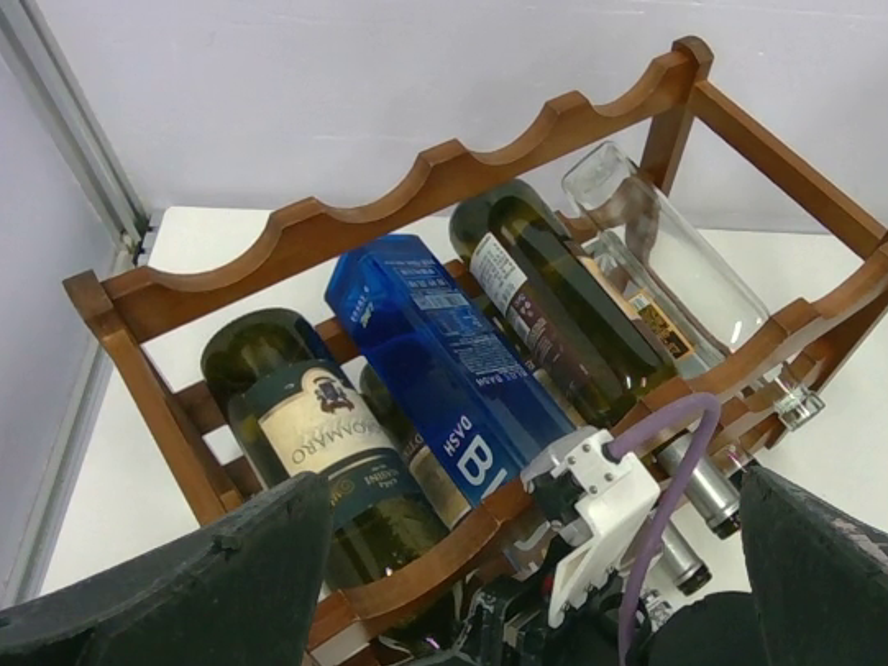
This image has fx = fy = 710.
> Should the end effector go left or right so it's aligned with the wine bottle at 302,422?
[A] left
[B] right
A
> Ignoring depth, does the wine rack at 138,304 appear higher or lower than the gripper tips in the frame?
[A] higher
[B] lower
A
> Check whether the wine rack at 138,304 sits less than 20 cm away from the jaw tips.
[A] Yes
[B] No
B
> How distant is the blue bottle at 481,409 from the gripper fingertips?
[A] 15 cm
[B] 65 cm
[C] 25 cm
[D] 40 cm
C
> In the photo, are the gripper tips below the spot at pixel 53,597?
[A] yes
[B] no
B
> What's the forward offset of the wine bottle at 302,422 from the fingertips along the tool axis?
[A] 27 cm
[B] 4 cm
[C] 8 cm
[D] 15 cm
D
